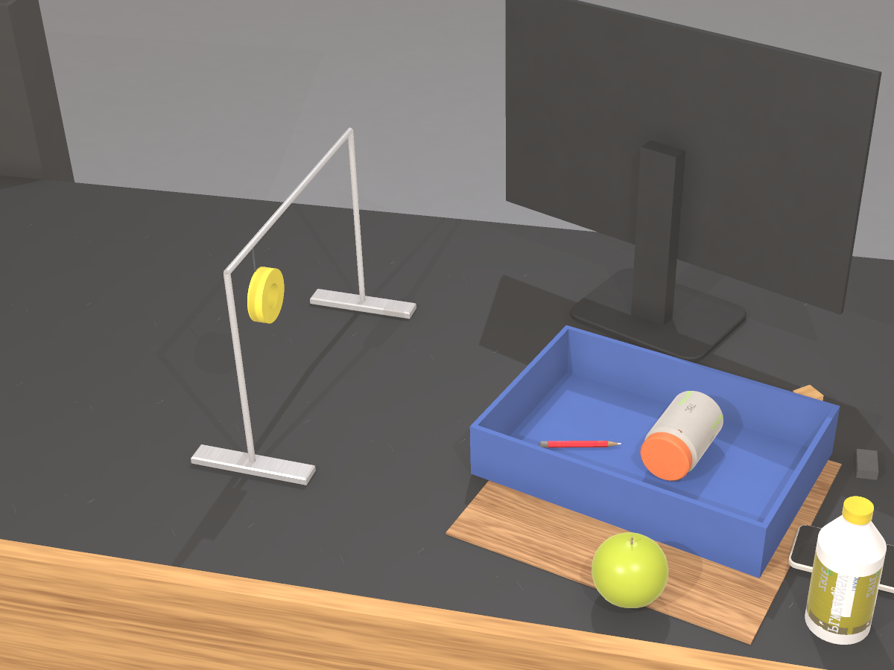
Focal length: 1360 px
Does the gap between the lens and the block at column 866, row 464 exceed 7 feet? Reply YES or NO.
NO
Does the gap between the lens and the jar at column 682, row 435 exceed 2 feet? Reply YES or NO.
YES
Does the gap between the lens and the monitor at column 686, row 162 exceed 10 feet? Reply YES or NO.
NO
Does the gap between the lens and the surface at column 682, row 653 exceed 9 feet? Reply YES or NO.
NO
